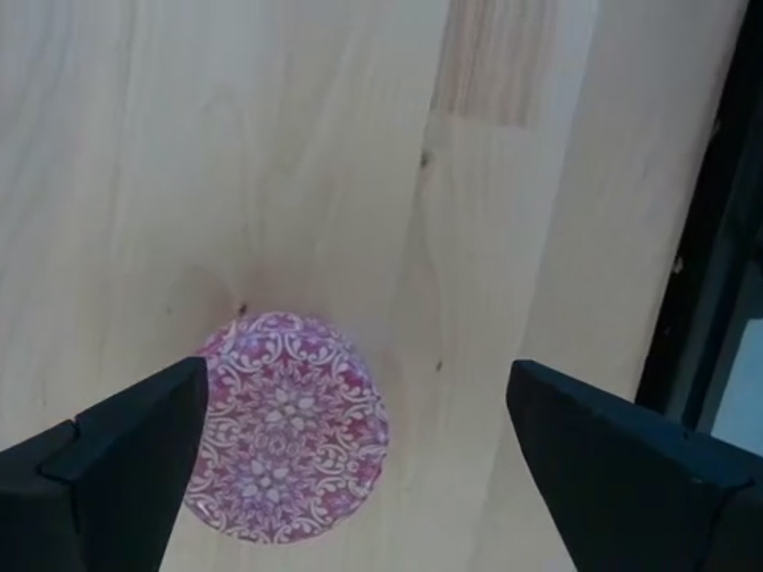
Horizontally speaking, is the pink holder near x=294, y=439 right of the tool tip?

No.

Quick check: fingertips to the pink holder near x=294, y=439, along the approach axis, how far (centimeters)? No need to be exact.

2

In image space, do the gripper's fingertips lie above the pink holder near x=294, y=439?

Yes.

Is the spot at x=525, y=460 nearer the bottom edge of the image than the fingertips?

Yes.

